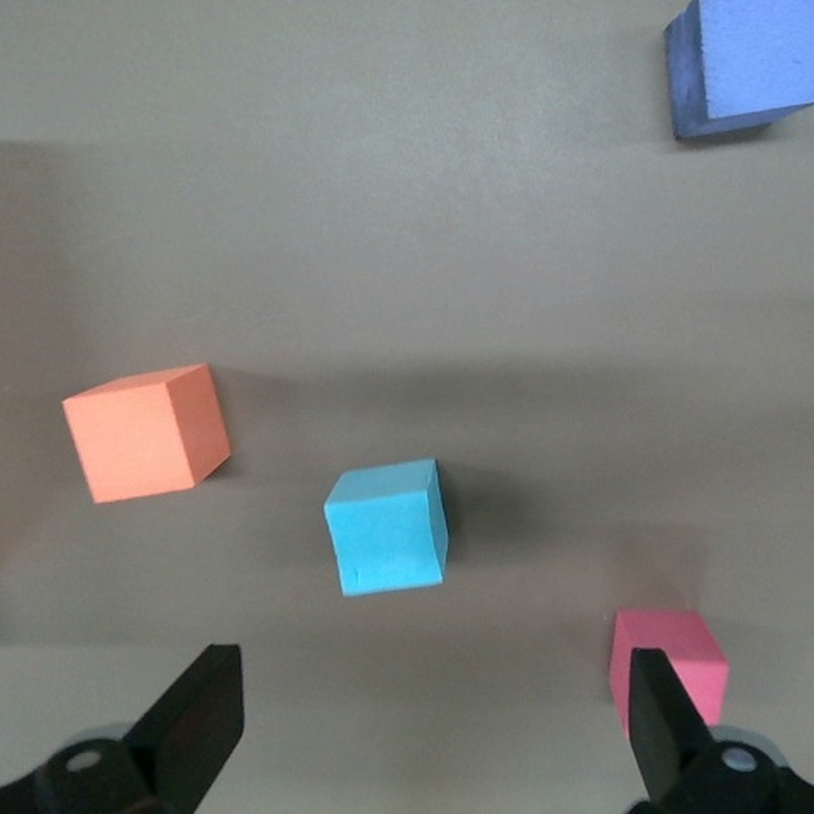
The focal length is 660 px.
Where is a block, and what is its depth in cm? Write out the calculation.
Pixel: (148, 431)
Endpoints: (79, 453), (221, 416)
Size in pixels = √((221 − 79)² + (453 − 416)²) = 147 px
True size ≈ 8.2 cm
Depth = focal length × true size / size in pixels = 660 × 8.2 / 147 = 36.8 cm
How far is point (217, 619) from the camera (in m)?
0.464
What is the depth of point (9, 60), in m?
0.370
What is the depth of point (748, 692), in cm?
48.0
